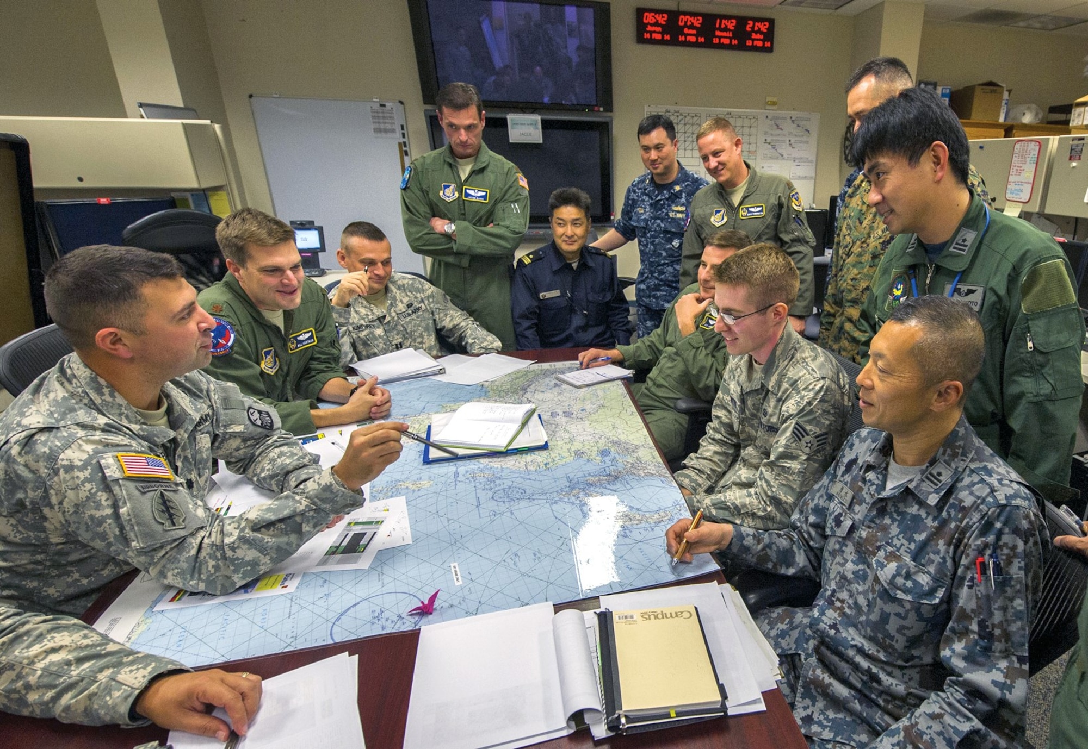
Question: Width of the green flight suit located at [476, 231] greater than 0.3m? Write 1 for yes and 0 for no.
Answer: 1

Question: Which is the closer of the two, the large nautical chart map or the green flight suit located at [476, 231]?
Answer: large nautical chart map

Question: What distance separates the office chair located at [783, 585] from the camera in m? Digits only.
Answer: 1.15

Question: Can you tell how far the man wearing glasses is from the camera in m? Digits only.
Answer: 1.45

